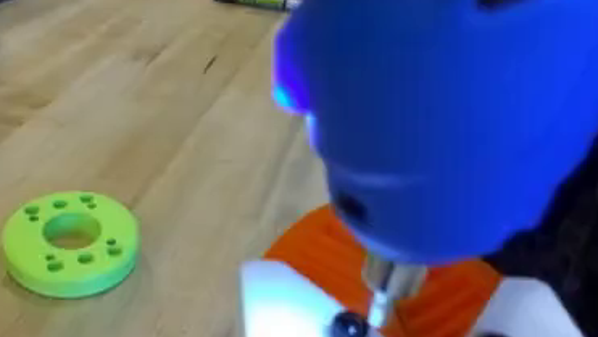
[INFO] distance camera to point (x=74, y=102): 536 millimetres.
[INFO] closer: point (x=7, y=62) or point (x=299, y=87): Point (x=299, y=87).
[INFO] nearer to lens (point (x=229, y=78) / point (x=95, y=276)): Point (x=95, y=276).
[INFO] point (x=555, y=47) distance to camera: 75 millimetres.
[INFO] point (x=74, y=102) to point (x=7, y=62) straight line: 108 millimetres.
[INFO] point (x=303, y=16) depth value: 88 millimetres.
